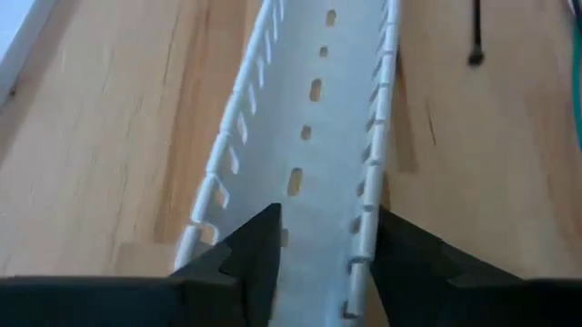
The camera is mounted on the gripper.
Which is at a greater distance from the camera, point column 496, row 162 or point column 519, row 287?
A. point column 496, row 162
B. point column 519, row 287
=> A.
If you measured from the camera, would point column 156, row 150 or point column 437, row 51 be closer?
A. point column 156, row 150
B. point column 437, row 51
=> A.
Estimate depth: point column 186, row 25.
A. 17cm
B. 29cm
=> A.
